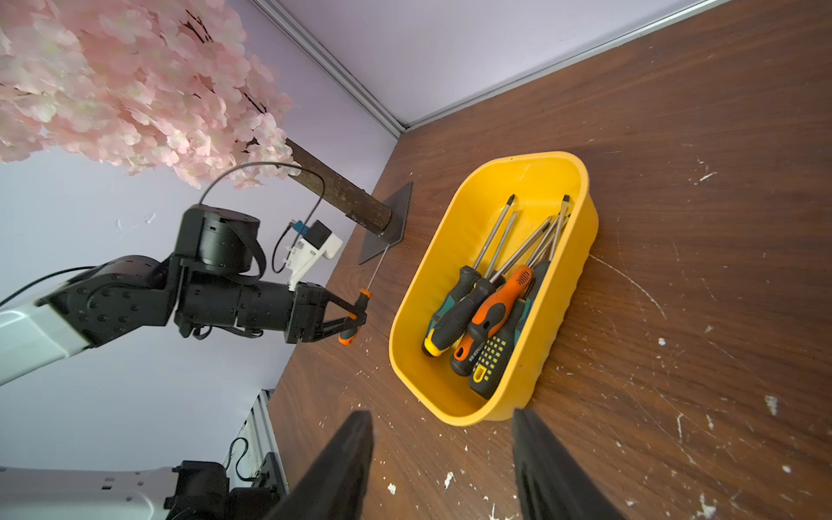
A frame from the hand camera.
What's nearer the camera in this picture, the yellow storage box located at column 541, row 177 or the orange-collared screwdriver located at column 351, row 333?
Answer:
The yellow storage box.
